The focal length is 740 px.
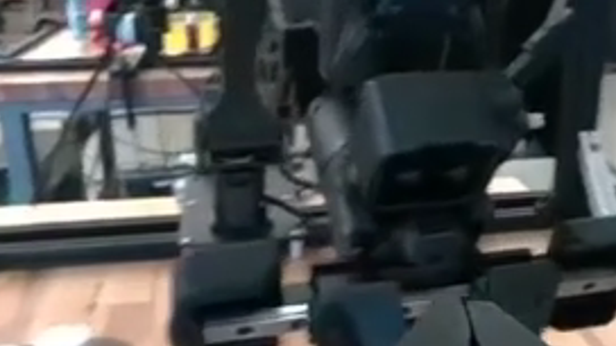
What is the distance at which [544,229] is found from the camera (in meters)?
0.797

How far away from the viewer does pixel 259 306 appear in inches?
10.66

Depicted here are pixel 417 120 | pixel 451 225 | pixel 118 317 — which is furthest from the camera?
pixel 118 317

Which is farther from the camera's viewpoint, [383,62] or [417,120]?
[383,62]

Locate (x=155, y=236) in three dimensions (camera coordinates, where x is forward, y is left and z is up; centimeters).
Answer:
(77.9, 15.4, -6.7)

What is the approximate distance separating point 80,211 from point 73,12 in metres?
1.507

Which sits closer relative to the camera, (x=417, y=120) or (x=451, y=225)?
(x=417, y=120)

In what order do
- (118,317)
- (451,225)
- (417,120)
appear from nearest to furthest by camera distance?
(417,120), (451,225), (118,317)

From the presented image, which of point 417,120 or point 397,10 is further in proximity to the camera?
point 397,10

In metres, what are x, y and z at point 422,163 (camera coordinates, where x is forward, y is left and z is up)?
(0.256, -0.041, 0.003)

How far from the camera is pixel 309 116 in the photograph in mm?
355

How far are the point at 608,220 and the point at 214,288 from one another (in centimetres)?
15.7

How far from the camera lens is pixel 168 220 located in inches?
32.42

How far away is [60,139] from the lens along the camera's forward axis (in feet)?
6.663

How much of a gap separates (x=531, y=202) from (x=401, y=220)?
597mm

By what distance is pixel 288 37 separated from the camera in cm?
35.8

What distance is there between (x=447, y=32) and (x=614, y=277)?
122mm

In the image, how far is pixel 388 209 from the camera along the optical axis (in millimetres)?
278

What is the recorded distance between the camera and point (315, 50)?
36.2 cm

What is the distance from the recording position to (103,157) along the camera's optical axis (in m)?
2.807

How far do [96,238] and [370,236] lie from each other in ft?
1.816

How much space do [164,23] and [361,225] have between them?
1612 millimetres

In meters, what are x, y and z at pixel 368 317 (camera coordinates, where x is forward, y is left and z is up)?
(0.253, -0.021, -0.051)
